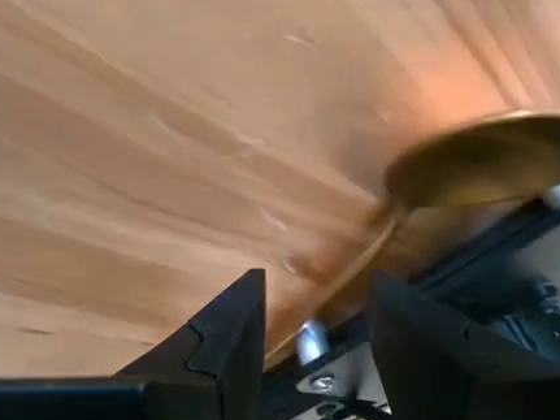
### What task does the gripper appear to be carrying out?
Handling a gold-coloured spoon

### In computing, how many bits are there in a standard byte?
Eight bits

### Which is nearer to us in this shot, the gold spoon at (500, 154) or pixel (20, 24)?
pixel (20, 24)

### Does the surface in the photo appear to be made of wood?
Yes, the surface appears to be made of wood.

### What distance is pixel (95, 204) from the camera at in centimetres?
about 11.0 centimetres

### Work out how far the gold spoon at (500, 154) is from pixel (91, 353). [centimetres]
about 16.1 centimetres

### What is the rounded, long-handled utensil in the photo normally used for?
It is normally used for scooping, stirring or serving food.

